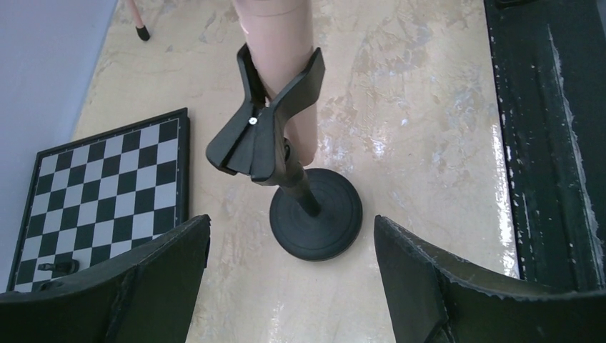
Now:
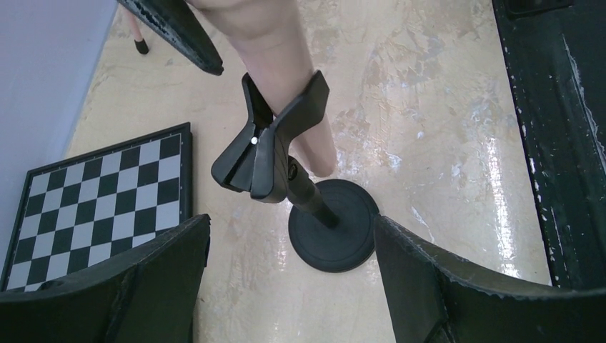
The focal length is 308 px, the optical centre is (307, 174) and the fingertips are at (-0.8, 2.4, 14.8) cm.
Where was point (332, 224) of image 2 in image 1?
[314, 212]
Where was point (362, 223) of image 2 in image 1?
[345, 211]
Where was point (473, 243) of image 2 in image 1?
[447, 226]
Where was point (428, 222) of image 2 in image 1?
[407, 205]
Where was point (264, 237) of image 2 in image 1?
[254, 217]
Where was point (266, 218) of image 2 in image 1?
[257, 199]
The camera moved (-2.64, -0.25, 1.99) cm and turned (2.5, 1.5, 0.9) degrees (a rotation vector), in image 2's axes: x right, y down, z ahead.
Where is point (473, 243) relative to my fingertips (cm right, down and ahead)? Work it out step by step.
In image 1: (447, 226)
Lens distortion: small
Corrected for the turn = (447, 226) rotated by (-2.5, -1.5, -0.9) degrees = (439, 237)
Parallax in x = 439 - 473 = -34 px
Pixels from centre = 439 - 307 = 132 px
Depth = (focal length * move right - pixels from centre * move ahead) / parallax = (308 * (-2.64) - 132 * 1.99) / (-34) = (-813.12 - 262.68) / (-34) = -1075.8 / (-34) = 31.6 cm
Right of the camera: about 17.2 cm
Down from the camera: about 7.2 cm
From the fingertips = (right, down, depth) - fingertips = (17.2, 7.2, 31.6) - (-0.8, 2.4, 14.8) = (18.0, 4.8, 16.8) cm
Between the fingers? no
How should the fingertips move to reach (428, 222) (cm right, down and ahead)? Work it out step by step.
In image 1: (407, 205)
Lens distortion: small
Corrected for the turn = (407, 205) rotated by (-2.5, -1.5, -0.9) degrees = (399, 217)
Parallax in x = 399 - 428 = -29 px
Pixels from centre = 399 - 307 = 92 px
Depth = (focal length * move right - pixels from centre * move ahead) / parallax = (308 * (-2.64) - 92 * 1.99) / (-29) = (-813.12 - 183.08) / (-29) = -996.2 / (-29) = 34.4 cm
Right of the camera = (x - centre x) * depth / focal length = (428 - 307) * 34.4 / 308 = 13.5 cm
Down from the camera = (y - centre y) * depth / focal length = (222 - 174) * 34.4 / 308 = 5.4 cm
From the fingertips = (right, down, depth) - fingertips = (13.5, 5.4, 34.4) - (-0.8, 2.4, 14.8) = (14.3, 3.0, 19.6) cm
Between the fingers? no
